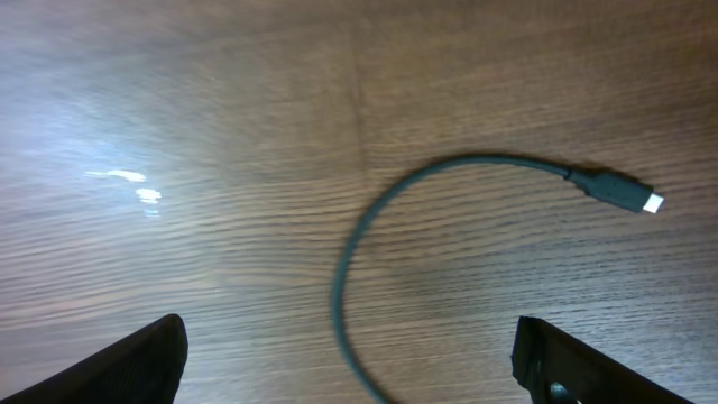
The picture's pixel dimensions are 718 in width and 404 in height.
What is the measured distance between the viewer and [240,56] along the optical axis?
149mm

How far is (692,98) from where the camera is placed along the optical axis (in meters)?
0.146

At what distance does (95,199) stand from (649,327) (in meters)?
0.257

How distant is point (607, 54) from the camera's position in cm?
14.4

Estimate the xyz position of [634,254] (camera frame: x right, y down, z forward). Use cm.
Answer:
(12.3, 2.3, 15.9)

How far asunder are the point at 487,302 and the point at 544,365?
0.084 metres

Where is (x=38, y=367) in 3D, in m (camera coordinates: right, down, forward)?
(-0.157, 0.082, 0.179)

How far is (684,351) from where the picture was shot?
16.6 cm

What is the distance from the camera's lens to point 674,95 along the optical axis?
0.146 metres

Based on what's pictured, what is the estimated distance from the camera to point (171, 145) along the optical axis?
157 millimetres

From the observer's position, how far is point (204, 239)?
16.4 centimetres

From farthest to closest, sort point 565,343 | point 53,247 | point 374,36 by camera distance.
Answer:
point 53,247 > point 374,36 > point 565,343

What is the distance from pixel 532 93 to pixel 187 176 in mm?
150

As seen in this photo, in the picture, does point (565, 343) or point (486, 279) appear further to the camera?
point (486, 279)

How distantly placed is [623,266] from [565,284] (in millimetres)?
26

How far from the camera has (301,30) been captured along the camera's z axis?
146mm

